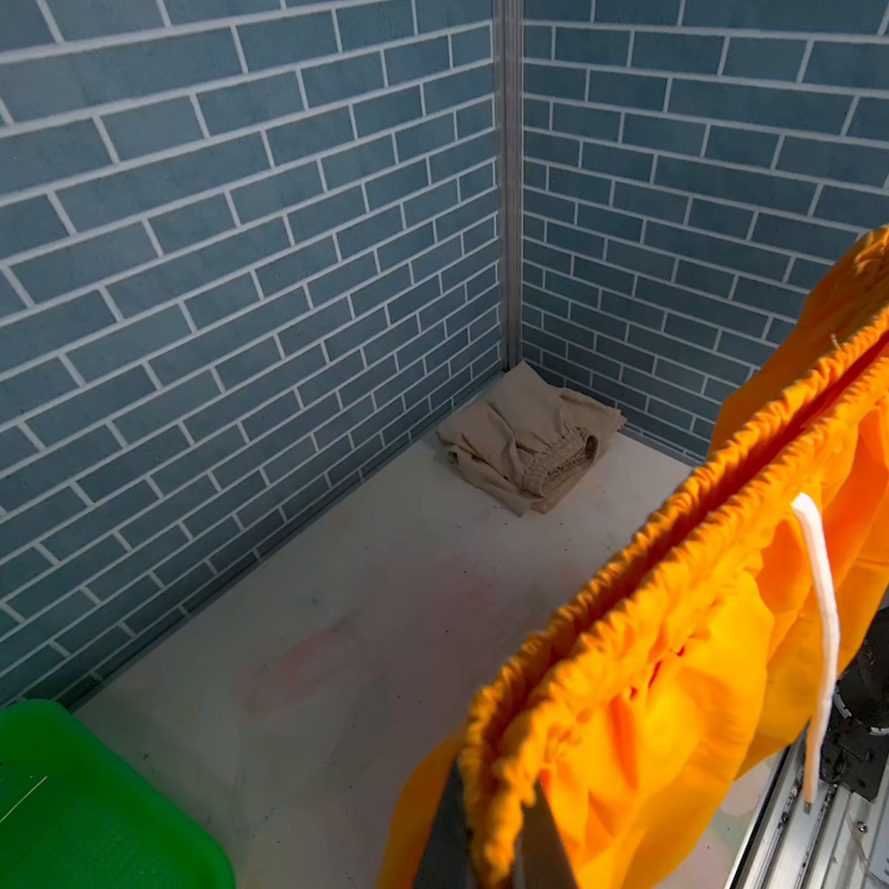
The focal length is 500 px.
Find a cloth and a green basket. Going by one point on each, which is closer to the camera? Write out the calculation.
Cloth: at (529, 436), depth ~ 87.5 cm
Green basket: at (30, 807), depth ~ 55.8 cm
Compare the depths: 55.8 < 87.5
Answer: green basket
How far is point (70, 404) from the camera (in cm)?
51.5
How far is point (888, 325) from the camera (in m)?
0.154
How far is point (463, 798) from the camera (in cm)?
7.7
